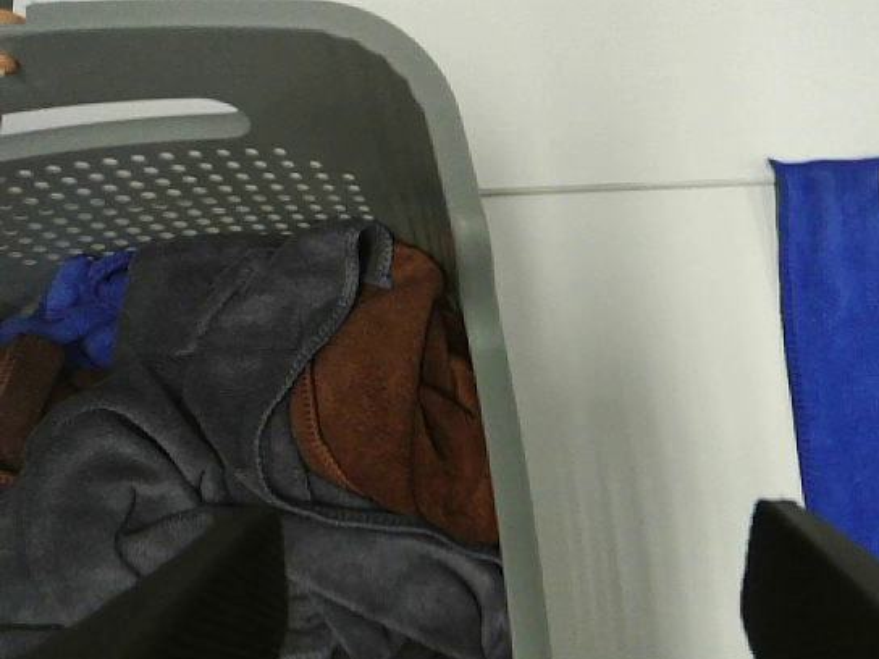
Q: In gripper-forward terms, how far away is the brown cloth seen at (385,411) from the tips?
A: about 21.4 cm
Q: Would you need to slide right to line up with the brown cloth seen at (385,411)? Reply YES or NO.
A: NO
